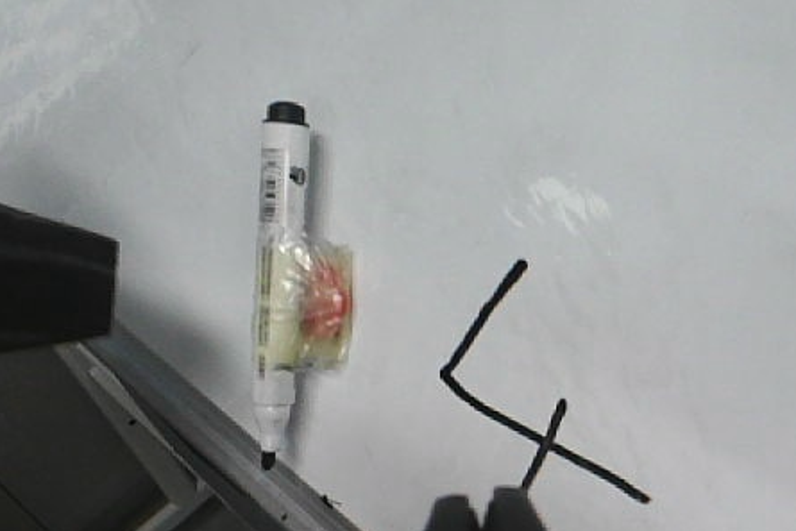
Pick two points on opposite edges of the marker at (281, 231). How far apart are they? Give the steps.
Actual span ≈ 12.8 cm
Opposite edges: (271, 467), (287, 103)
Span in pixels = √((287 − 271)² + (467 − 103)²) = 364 px
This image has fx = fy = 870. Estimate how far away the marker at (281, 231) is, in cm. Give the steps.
Depth = focal length × actual span / span in pixels = 870 × 12.8 / 364 = 30.6 cm
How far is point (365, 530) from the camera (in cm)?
31.5
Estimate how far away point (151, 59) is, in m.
0.382
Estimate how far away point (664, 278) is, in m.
0.248
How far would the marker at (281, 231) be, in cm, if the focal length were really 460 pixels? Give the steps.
Depth = focal length × actual span / span in pixels = 460 × 12.8 / 364 = 16.2 cm
